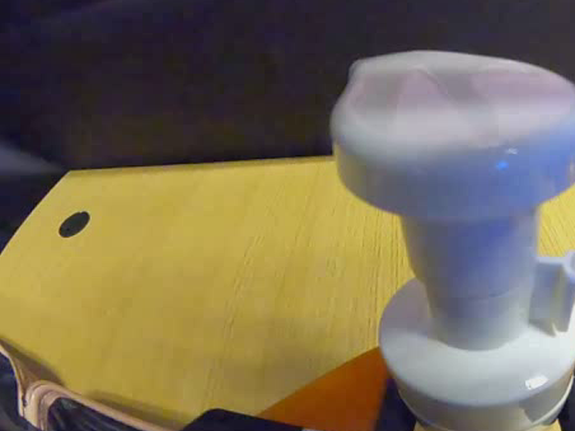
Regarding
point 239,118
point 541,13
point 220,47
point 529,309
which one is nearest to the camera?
point 529,309

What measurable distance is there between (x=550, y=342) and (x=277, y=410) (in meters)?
0.078

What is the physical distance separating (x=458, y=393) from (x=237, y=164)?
47.6cm

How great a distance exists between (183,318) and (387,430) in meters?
0.305

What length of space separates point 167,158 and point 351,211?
277 millimetres

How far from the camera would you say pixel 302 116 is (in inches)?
16.97

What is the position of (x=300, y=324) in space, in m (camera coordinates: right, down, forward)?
(0.004, 0.098, 0.326)

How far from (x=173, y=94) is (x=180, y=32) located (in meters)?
0.086

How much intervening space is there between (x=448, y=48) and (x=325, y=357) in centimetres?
31.7

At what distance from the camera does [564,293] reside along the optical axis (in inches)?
2.78

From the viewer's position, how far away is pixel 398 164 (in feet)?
0.173

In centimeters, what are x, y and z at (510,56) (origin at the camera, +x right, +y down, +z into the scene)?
(19.8, -17.0, 31.4)

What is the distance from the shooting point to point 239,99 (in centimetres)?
42.8

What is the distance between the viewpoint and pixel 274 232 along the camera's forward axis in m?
0.422

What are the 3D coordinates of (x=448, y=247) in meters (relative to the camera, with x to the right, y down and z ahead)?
(0.025, 0.006, 0.061)

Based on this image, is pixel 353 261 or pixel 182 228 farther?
pixel 182 228

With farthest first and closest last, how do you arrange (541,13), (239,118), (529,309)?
(239,118), (541,13), (529,309)

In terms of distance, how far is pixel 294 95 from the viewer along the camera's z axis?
41.0 centimetres

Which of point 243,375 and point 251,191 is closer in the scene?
point 243,375

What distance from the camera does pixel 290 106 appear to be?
422 mm

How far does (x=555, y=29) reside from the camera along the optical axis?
0.277 metres

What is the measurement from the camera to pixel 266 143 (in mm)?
478

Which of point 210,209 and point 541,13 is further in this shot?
point 210,209
